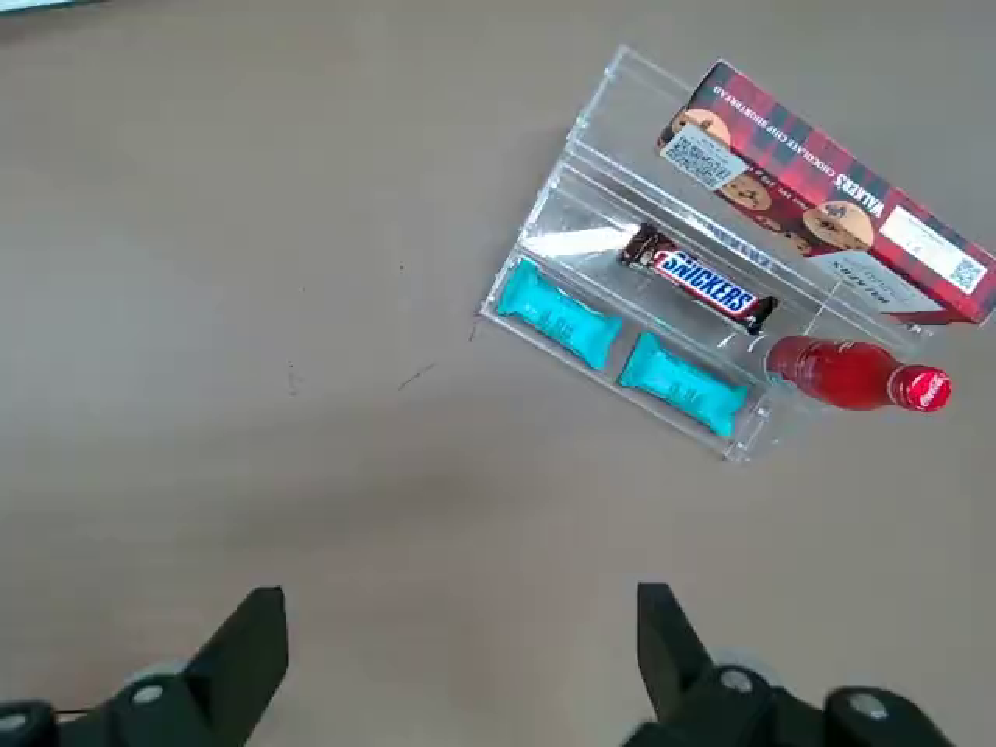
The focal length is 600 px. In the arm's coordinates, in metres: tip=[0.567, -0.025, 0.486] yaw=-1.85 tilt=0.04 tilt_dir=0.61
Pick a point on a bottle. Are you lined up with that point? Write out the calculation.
Bottle: at (845, 374)
Where the gripper would land: (506, 385)
Offset right in the picture ≈ 0.249 m
Offset up in the picture ≈ 0.028 m
Picture right, in the arm's axes = (cos(yaw), sin(yaw)) = (cos(-1.85), sin(-1.85)) = (-0.276, -0.961)
Picture up, in the arm's axes = (-sin(yaw), cos(yaw)) = (0.961, -0.276)
Move = offset right × picture right + offset up × picture up = 0.249 × (-0.276, -0.961) + 0.028 × (0.961, -0.276) = (-0.042, -0.247) m
Goal = tip + move = (0.567, -0.025) + (-0.042, -0.247) = (0.525, -0.272) m
Length of the move = √((-0.042)² + (-0.247)²) = 0.251 m
Lined up (within 0.02 m)? 0.251 ≥ 0.02, so no
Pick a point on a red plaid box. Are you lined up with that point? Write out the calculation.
Red plaid box: at (735, 139)
Where the gripper would land: (506, 385)
Offset right in the picture ≈ 0.152 m
Offset up in the picture ≈ 0.182 m
Picture right, in the arm's axes = (cos(yaw), sin(yaw)) = (cos(-1.85), sin(-1.85)) = (-0.276, -0.961)
Picture up, in the arm's axes = (-sin(yaw), cos(yaw)) = (0.961, -0.276)
Move = offset right × picture right + offset up × picture up = 0.152 × (-0.276, -0.961) + 0.182 × (0.961, -0.276) = (0.133, -0.196) m
Goal = tip + move = (0.567, -0.025) + (0.133, -0.196) = (0.700, -0.221) m
Length of the move = √(0.133² + (-0.196)²) = 0.237 m
Lined up (within 0.02 m)? 0.237 ≥ 0.02, so no
